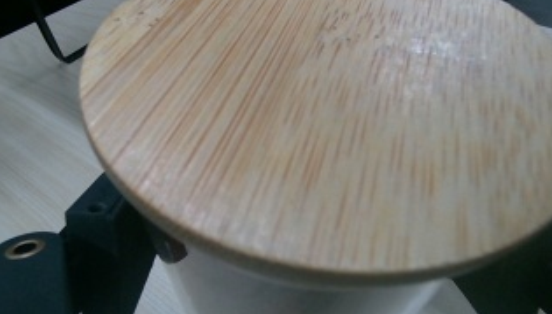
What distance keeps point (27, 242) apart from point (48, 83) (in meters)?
0.478

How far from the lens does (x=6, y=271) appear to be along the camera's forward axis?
59 mm

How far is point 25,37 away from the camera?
0.542 m

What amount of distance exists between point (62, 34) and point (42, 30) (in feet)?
0.278

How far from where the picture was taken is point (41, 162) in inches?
14.44

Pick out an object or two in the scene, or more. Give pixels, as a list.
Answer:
- round bamboo lid [333,104]

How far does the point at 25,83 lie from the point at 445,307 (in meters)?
0.513

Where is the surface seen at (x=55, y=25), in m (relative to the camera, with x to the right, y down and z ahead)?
(-0.349, -0.207, 0.572)

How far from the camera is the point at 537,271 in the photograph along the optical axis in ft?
0.240

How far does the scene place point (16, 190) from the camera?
0.340 meters

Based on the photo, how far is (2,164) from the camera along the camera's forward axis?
1.199ft

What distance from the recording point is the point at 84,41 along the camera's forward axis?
0.537m

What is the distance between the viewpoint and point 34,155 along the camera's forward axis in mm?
375

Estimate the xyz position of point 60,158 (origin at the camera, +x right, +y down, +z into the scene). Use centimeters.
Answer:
(-21.6, 0.2, 37.0)
